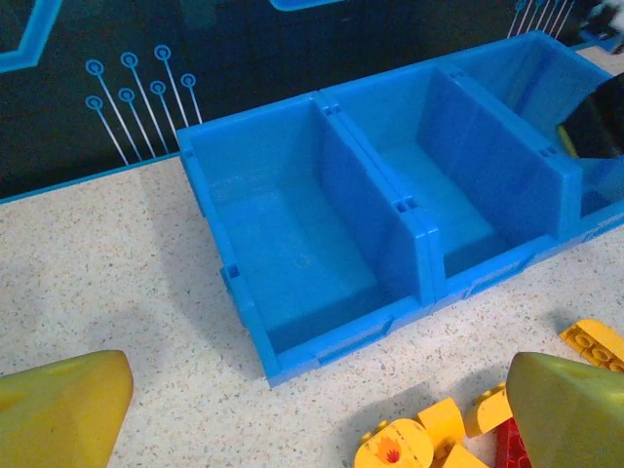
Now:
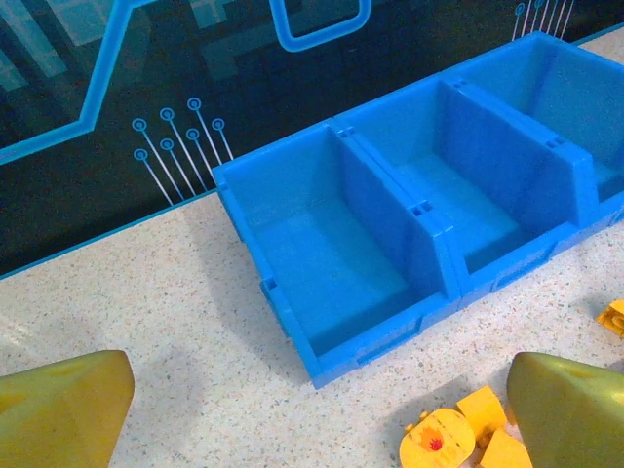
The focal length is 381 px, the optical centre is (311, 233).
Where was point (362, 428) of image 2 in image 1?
[315, 431]
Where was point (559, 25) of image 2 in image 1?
[554, 27]
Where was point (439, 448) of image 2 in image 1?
[396, 460]
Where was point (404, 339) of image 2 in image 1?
[369, 341]
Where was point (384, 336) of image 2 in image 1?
[350, 338]
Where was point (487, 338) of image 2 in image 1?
[453, 345]
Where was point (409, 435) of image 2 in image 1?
[366, 444]
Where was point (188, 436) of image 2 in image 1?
[123, 428]
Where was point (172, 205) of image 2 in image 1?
[127, 165]
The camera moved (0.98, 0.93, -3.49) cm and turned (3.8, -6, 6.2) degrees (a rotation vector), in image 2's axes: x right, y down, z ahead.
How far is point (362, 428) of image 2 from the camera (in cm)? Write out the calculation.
Same point in image 1: (315, 431)
Lens distortion: small
Corrected for the turn = (315, 431) rotated by (-3.8, 6, -6.2) degrees = (380, 463)
Shift in y = 463 - 428 = 35 px
Pixels from centre = 463 - 233 = 230 px
Depth = (focal length × move down - pixels from centre × move ahead) / shift = (381 × 0.93 - 230 × (-3.49)) / 35 = (354.33 - (-802.7)) / 35 = 1157.03 / 35 = 33.1 cm
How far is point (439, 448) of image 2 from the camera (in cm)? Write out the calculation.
Same point in image 1: (396, 460)
Lens distortion: small
Corrected for the turn = (396, 460) rotated by (-3.8, 6, -6.2) degrees = (471, 490)
Shift in y = 490 - 448 = 42 px
Pixels from centre = 490 - 233 = 257 px
Depth = (focal length × move down - pixels from centre × move ahead) / shift = (381 × 0.93 - 257 × (-3.49)) / 42 = (354.33 - (-896.93)) / 42 = 1251.26 / 42 = 29.8 cm
